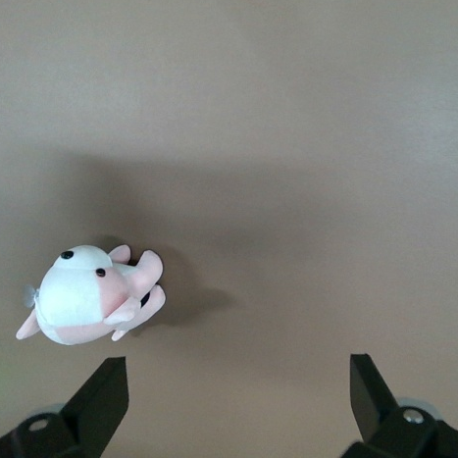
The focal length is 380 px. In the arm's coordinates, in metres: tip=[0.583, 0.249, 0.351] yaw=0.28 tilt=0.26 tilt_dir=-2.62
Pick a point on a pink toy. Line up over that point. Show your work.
Pink toy: at (92, 295)
Where the gripper would land: (319, 222)
Offset right in the image ≈ -0.240 m
Offset up in the image ≈ -0.065 m
Image right, in the arm's axes = (cos(yaw), sin(yaw)) = (cos(0.28), sin(0.28)) = (0.961, 0.276)
Image up, in the arm's axes = (-sin(yaw), cos(yaw)) = (-0.276, 0.961)
Move = offset right × image right + offset up × image up = -0.240 × (0.961, 0.276) + (-0.065) × (-0.276, 0.961) = (-0.213, -0.129) m
Goal = tip + move = (0.583, 0.249) + (-0.213, -0.129) = (0.370, 0.120) m
Length of the move = √((-0.213)² + (-0.129)²) = 0.249 m
Lined up before the move (within 0.02 m)? 0.249 ≥ 0.02, so no
